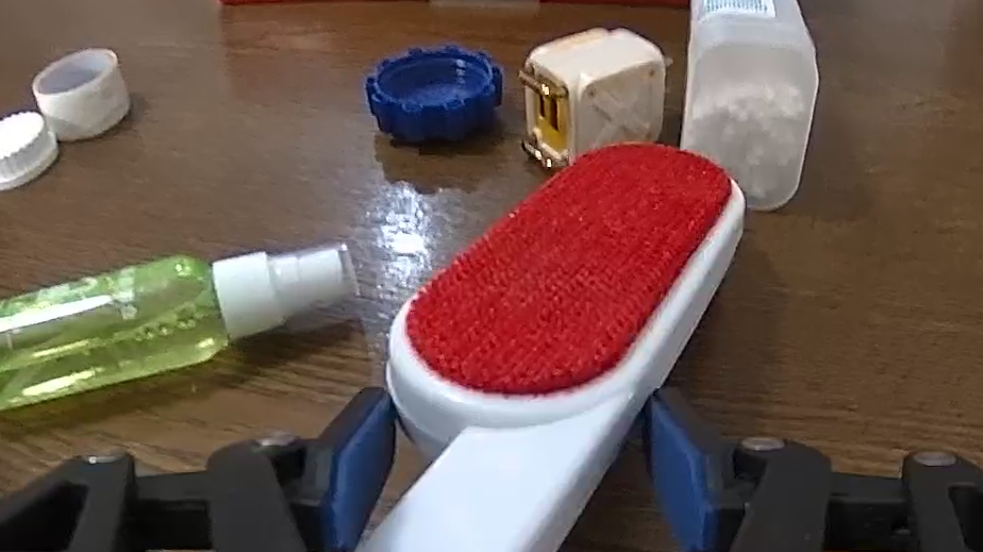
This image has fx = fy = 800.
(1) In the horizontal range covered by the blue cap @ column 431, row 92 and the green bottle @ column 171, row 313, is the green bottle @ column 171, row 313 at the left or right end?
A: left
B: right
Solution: A
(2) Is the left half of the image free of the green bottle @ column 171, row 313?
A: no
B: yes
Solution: A
